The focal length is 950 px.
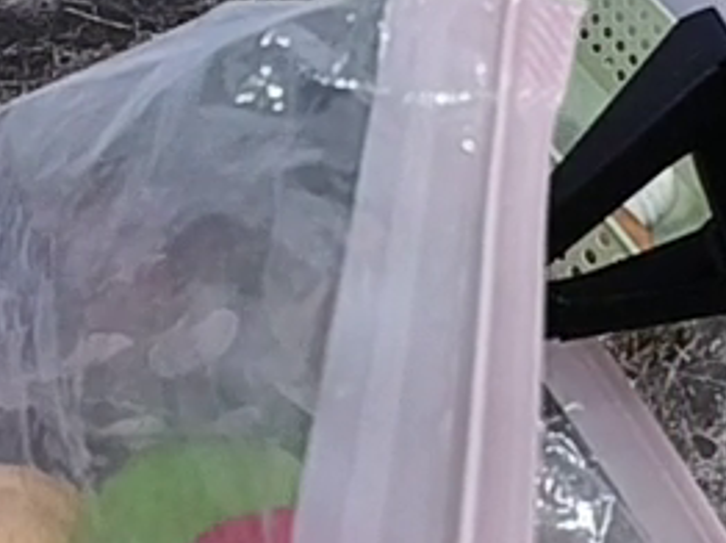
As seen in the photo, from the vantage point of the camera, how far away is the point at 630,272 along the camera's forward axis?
0.610 ft

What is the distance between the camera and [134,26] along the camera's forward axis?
1.799 ft

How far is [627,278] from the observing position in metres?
0.186

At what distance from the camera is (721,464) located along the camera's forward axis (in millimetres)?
501

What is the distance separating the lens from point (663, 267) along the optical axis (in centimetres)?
18.5

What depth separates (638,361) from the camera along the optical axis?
52.6 cm
